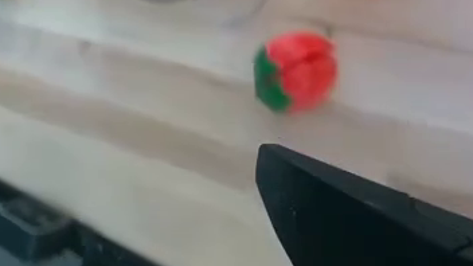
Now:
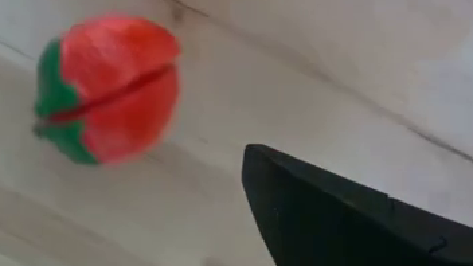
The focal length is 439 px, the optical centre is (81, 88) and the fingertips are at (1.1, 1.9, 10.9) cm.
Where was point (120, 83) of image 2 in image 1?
[297, 57]
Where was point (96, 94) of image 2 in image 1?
[286, 64]
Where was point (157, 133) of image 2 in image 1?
[326, 92]
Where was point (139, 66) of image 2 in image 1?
[306, 49]
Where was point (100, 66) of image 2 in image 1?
[286, 52]
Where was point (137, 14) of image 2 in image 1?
[303, 30]
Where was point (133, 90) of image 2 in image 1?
[306, 62]
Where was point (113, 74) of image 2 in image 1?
[293, 54]
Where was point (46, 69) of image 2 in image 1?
[259, 61]
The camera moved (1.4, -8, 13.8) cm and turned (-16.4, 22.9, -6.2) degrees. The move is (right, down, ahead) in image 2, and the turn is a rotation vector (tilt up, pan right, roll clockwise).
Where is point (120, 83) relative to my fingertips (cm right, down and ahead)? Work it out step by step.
In image 1: (297, 57)
Lens distortion: small
Corrected for the turn = (297, 57) rotated by (16.4, -22.9, 6.2) degrees = (120, -53)
Shift in y = -53 - 83 = -136 px
Pixels from centre = -53 - 88 = -141 px
Depth = (focal length · move down - pixels from centre · move ahead) / shift = (439 · (-8) - (-141) · 13.8) / (-136) = (-3512 - (-1945.8)) / (-136) = -1566.2 / (-136) = 11.5 cm
Right of the camera = (x - centre x) · depth / focal length = (120 - 81) · 11.5 / 439 = 1.0 cm
Down from the camera = (y - centre y) · depth / focal length = (83 - 88) · 11.5 / 439 = -0.1 cm
Offset = (right, down, depth) - fingertips = (1.0, -0.1, 11.5) - (1.1, 1.9, 10.9) = (-0.1, -2.0, 0.6) cm
Between the fingers? maybe
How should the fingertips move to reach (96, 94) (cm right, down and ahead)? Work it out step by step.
In image 1: (286, 64)
Lens distortion: small
Corrected for the turn = (286, 64) rotated by (16.4, -22.9, 6.2) degrees = (110, -48)
Shift in y = -48 - 94 = -142 px
Pixels from centre = -48 - 88 = -136 px
Depth = (focal length · move down - pixels from centre · move ahead) / shift = (439 · (-8) - (-136) · 13.8) / (-142) = (-3512 - (-1876.8)) / (-142) = -1635.2 / (-142) = 11.5 cm
Right of the camera = (x - centre x) · depth / focal length = (96 - 81) · 11.5 / 439 = 0.4 cm
Down from the camera = (y - centre y) · depth / focal length = (94 - 88) · 11.5 / 439 = 0.2 cm
Offset = (right, down, depth) - fingertips = (0.4, 0.2, 11.5) - (1.1, 1.9, 10.9) = (-0.7, -1.7, 0.6) cm
Between the fingers? maybe
